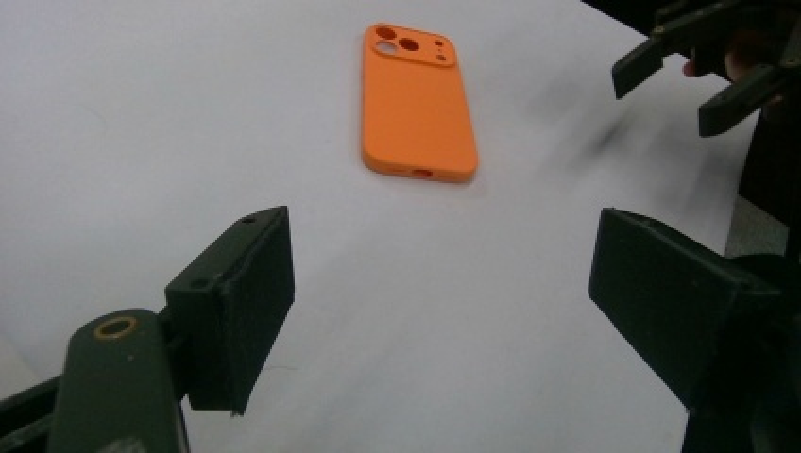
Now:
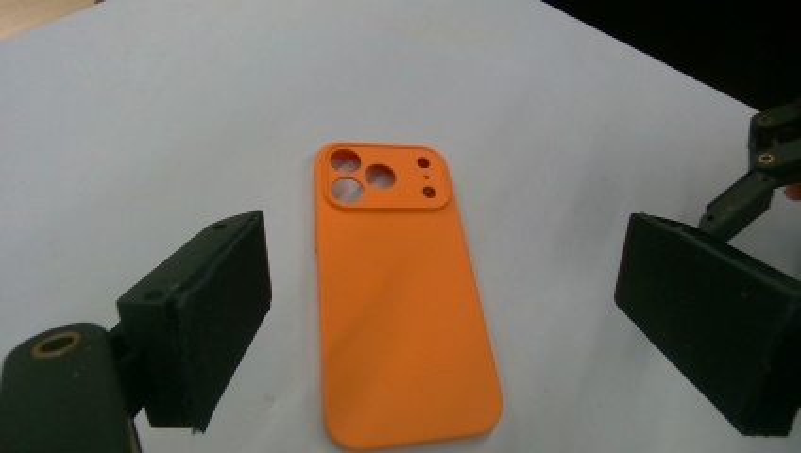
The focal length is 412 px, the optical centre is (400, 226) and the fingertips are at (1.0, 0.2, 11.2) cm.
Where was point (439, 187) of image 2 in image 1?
[448, 57]
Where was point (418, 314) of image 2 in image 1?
[427, 112]
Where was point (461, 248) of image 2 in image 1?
[460, 88]
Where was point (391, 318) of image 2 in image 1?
[410, 110]
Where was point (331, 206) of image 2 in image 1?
[375, 53]
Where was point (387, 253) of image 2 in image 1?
[410, 81]
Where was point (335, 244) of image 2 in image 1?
[376, 71]
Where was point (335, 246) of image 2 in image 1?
[376, 72]
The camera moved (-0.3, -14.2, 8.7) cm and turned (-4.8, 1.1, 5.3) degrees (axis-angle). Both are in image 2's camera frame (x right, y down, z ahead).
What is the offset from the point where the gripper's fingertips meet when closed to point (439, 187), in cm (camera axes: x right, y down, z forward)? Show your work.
Match in image 1: (448, 57)
Lens distortion: small
Without the rotation = (448, 57) rotated by (4.8, -1.1, -5.3) degrees = (424, 12)
Disparity in y = 12 - 187 = -175 px
Pixels from centre = 12 - 226 = -214 px
Depth = (focal length × move down - pixels from centre × move ahead) / disparity = (412 × (-14.2) - (-214) × 8.7) / (-175) = (-5850.4 - (-1861.8)) / (-175) = -3988.6 / (-175) = 22.8 cm
Right of the camera = (x - centre x) × depth / focal length = (439 - 400) × 22.8 / 412 = 2.2 cm
Down from the camera = (y - centre y) × depth / focal length = (187 - 226) × 22.8 / 412 = -2.2 cm
From the fingertips = (right, down, depth) - fingertips = (2.2, -2.2, 22.8) - (1.0, 0.2, 11.2) = (1.2, -2.4, 11.6) cm
Is that point where the fingertips would close? no
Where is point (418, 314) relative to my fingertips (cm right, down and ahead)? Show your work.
Match in image 1: (427, 112)
Lens distortion: small
Without the rotation = (427, 112) rotated by (4.8, -1.1, -5.3) degrees = (407, 72)
Disparity in y = 72 - 314 = -242 px
Pixels from centre = 72 - 226 = -154 px
Depth = (focal length × move down - pixels from centre × move ahead) / disparity = (412 × (-14.2) - (-154) × 8.7) / (-242) = (-5850.4 - (-1339.8)) / (-242) = -4510.6 / (-242) = 18.6 cm
Right of the camera = (x - centre x) × depth / focal length = (418 - 400) × 18.6 / 412 = 0.8 cm
Down from the camera = (y - centre y) × depth / focal length = (314 - 226) × 18.6 / 412 = 4.0 cm
From the fingertips = (right, down, depth) - fingertips = (0.8, 4.0, 18.6) - (1.0, 0.2, 11.2) = (-0.2, 3.8, 7.4) cm
Is that point where the fingertips would close? no
